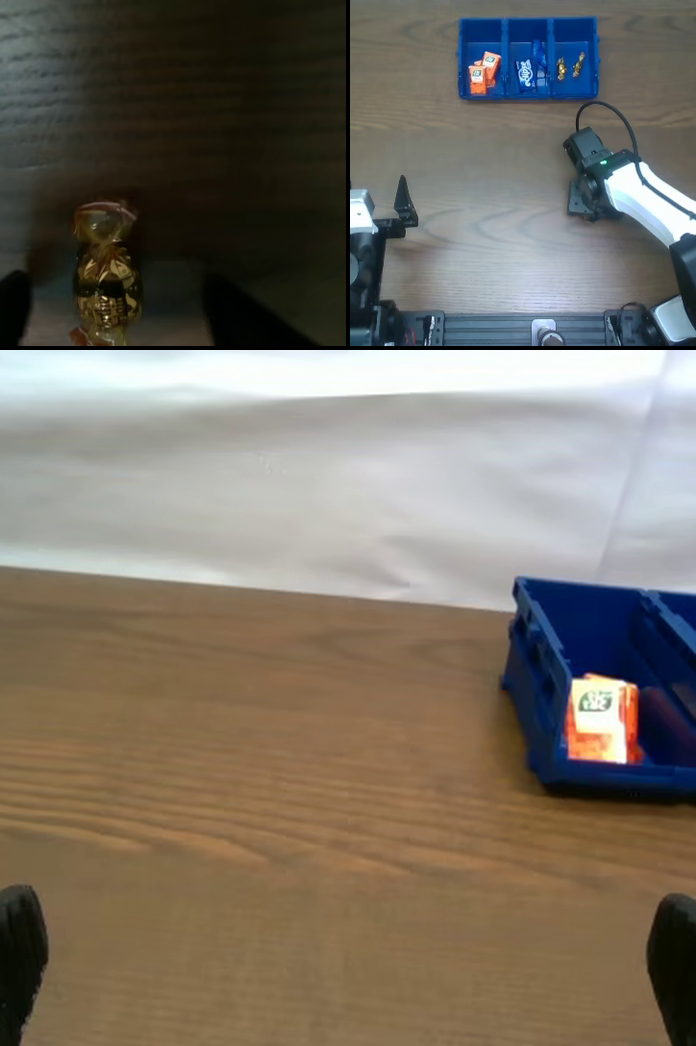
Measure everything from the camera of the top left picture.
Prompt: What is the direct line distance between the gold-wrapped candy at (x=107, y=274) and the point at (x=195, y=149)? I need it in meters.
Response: around 0.041 m

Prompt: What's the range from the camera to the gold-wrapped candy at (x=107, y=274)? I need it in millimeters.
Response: around 82 mm

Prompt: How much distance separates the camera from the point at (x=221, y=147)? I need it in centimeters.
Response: around 8.5 cm

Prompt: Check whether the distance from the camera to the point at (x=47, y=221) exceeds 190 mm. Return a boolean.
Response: false

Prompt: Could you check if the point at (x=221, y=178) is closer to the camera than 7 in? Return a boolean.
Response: true

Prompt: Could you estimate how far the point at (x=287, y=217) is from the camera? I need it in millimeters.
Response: around 95 mm

